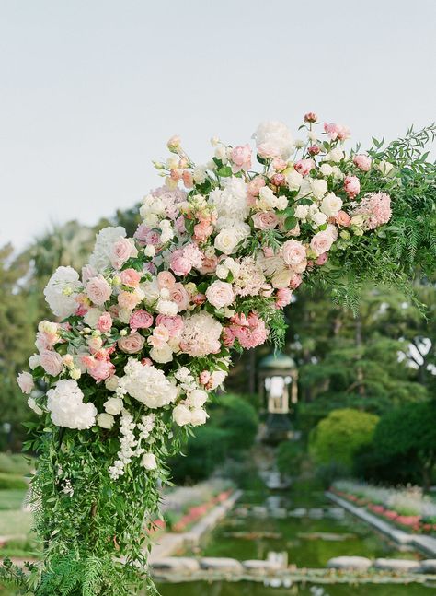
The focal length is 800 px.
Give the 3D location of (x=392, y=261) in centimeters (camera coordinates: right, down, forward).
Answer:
(90, -19, 412)

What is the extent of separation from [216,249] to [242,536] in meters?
10.1

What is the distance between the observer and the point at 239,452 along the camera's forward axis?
2677 cm

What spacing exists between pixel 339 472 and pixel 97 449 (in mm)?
20530

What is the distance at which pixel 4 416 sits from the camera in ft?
94.3

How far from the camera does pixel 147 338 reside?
3951mm

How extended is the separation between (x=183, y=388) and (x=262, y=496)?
62.5ft

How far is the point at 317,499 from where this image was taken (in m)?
21.3

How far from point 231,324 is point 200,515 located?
11.9 metres

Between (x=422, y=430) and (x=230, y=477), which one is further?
(x=230, y=477)

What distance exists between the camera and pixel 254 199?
3.97 m

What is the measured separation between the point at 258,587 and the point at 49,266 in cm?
1738

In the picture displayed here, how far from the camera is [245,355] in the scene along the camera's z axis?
127 ft

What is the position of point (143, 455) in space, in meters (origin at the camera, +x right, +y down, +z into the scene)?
(-0.36, 0.77, 3.88)

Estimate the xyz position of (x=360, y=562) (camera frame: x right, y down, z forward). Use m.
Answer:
(1.75, 3.25, 9.81)

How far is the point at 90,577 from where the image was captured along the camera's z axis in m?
3.64

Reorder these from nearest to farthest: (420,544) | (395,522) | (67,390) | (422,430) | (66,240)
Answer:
1. (67,390)
2. (420,544)
3. (395,522)
4. (422,430)
5. (66,240)

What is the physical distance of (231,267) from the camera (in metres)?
3.88

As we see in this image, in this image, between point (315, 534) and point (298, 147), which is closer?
point (298, 147)

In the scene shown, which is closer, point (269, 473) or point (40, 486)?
point (40, 486)

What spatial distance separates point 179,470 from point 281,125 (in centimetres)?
1825

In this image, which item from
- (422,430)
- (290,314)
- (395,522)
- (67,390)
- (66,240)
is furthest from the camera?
(290,314)

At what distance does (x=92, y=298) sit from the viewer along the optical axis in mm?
3910
